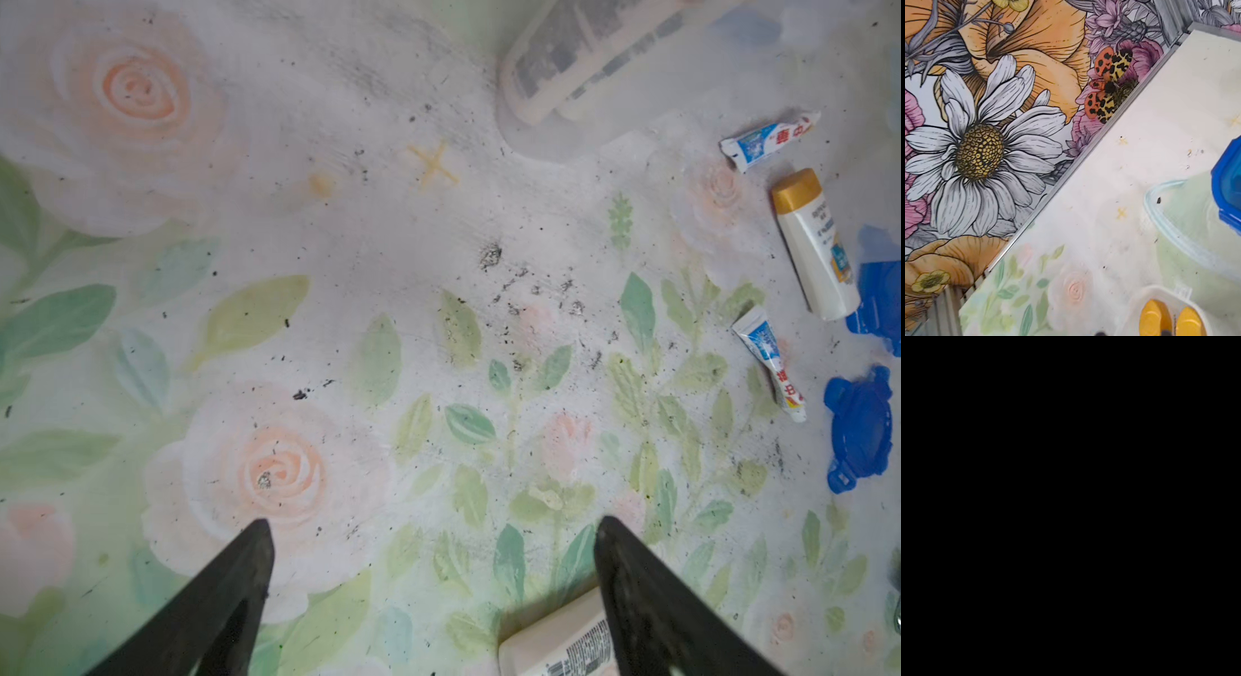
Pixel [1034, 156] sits 23.0 in from the camera.
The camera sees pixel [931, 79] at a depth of 18.5 in.
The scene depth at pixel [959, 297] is 25.0 in.
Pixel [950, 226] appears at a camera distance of 23.1 in.
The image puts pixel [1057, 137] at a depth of 22.9 in.
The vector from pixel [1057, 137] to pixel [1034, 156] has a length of 2.2 in.
